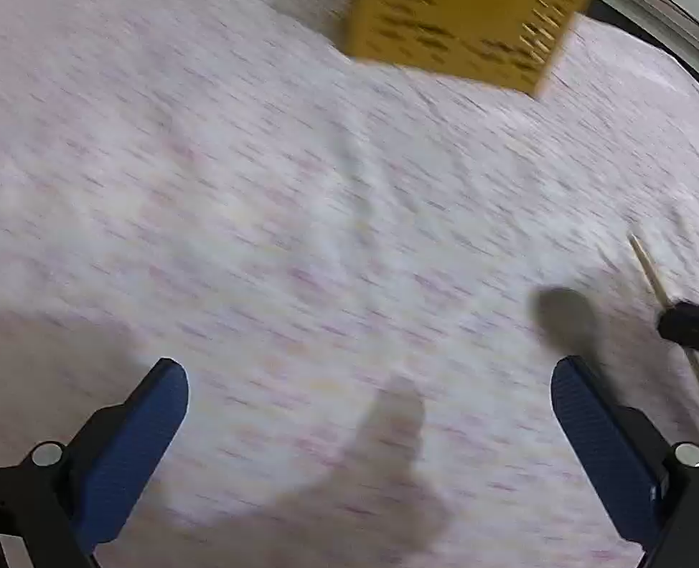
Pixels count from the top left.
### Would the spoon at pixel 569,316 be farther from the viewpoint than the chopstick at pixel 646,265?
No

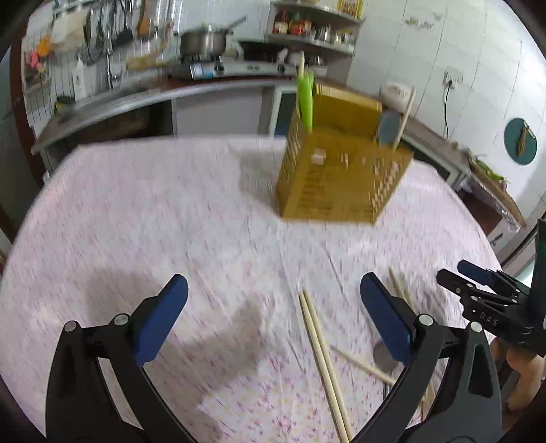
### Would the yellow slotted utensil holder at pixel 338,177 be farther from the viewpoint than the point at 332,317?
Yes

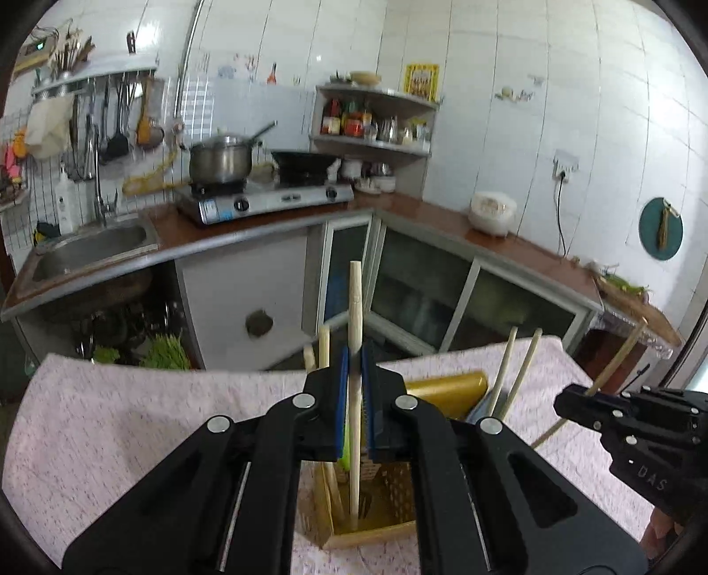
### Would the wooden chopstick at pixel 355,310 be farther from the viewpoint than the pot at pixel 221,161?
No

